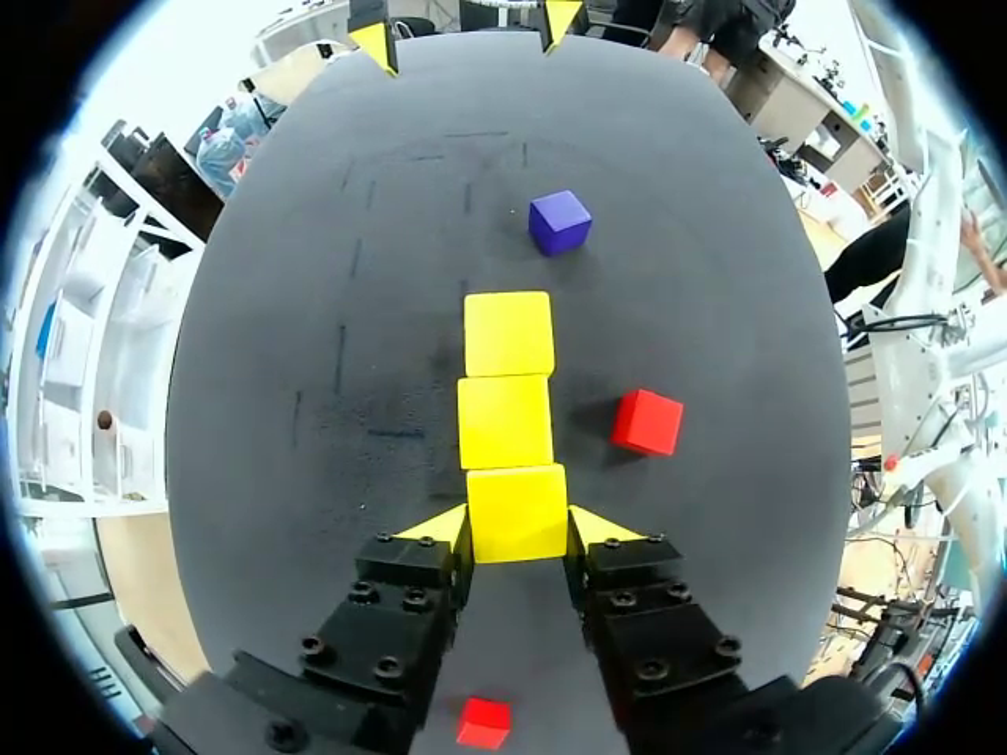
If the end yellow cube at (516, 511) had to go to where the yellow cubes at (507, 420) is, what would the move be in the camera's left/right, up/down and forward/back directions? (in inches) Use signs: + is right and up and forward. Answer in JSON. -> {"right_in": -0.1, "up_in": 1.1, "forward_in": 0.2}
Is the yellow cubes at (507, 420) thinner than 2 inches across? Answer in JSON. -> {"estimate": true}
